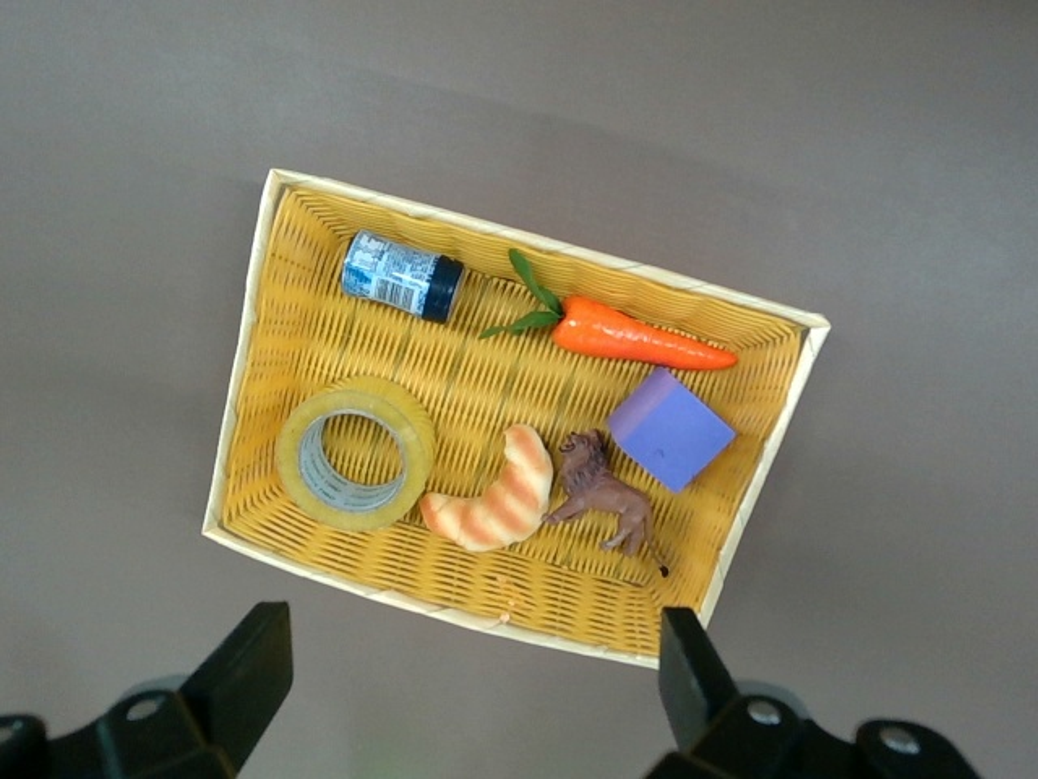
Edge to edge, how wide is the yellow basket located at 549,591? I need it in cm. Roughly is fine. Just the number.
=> 38
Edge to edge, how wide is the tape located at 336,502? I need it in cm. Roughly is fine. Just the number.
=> 12
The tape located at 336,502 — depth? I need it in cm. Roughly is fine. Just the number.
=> 48
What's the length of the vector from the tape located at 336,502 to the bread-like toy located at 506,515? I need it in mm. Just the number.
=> 131
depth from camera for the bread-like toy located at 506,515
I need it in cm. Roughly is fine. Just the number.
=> 49
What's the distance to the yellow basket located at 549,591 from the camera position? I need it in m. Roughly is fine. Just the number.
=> 0.51
